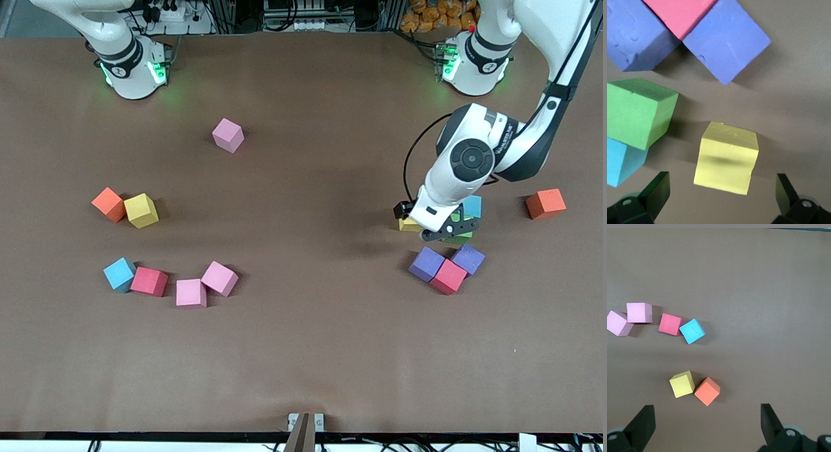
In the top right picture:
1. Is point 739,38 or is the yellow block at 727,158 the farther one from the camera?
The yellow block at 727,158.
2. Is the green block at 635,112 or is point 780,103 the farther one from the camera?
Point 780,103.
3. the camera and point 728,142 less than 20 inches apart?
Yep.
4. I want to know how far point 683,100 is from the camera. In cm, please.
About 24.9 centimetres.
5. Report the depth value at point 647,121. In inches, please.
About 7.8 inches.
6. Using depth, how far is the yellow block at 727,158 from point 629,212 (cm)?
About 11.3 centimetres.
